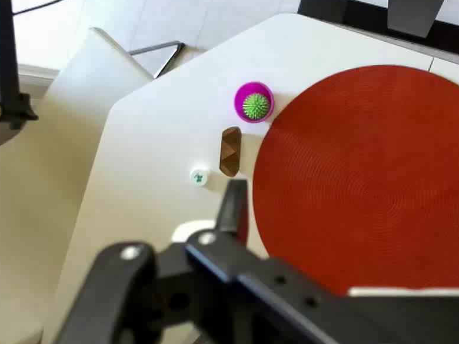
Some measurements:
More than 10 cm wide: is that true of the magenta cup? Reply YES or NO.
NO.
The table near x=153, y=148 is how far from the camera (centimetres)? Leave out the unit.
69
